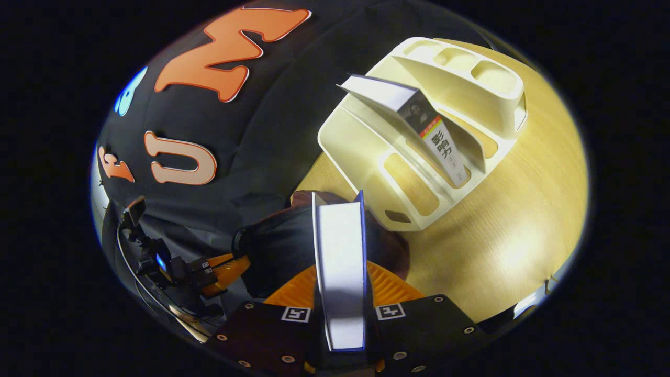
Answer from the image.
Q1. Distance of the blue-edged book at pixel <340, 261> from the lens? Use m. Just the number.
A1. 0.093

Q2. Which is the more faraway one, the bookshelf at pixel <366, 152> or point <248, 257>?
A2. bookshelf at pixel <366, 152>

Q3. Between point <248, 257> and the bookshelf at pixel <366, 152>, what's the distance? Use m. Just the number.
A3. 0.336

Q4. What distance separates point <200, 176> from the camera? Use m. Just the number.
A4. 0.460

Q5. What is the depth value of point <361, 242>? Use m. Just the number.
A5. 0.094

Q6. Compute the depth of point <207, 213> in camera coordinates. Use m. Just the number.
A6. 0.613

